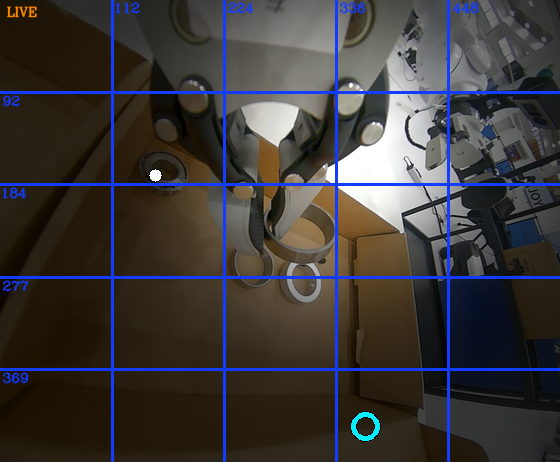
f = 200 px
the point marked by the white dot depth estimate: 6.8 inches
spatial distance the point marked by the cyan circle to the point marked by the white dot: 10.4 inches
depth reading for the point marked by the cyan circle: 5.9 inches
